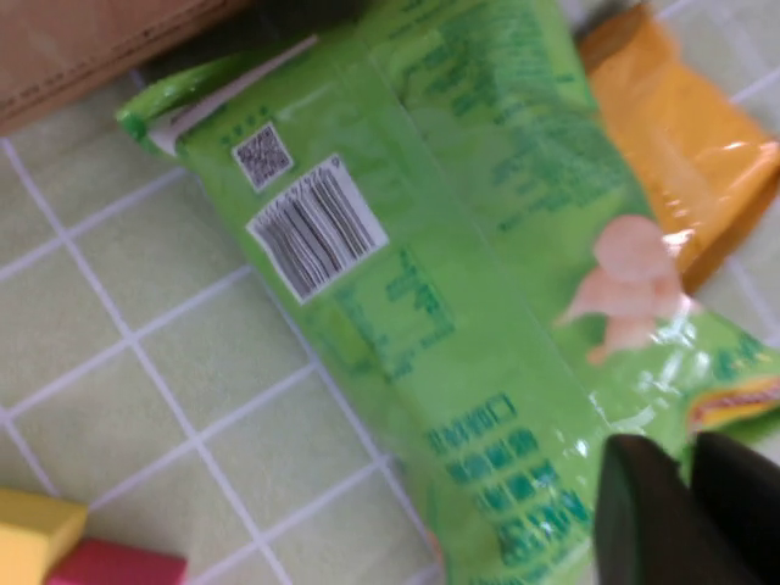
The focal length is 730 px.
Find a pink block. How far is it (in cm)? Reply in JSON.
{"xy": [95, 563], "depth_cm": 22.5}
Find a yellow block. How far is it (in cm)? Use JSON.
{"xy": [42, 529], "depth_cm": 21.3}
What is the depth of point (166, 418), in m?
0.247
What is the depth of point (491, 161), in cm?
18.7
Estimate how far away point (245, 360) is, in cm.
25.0
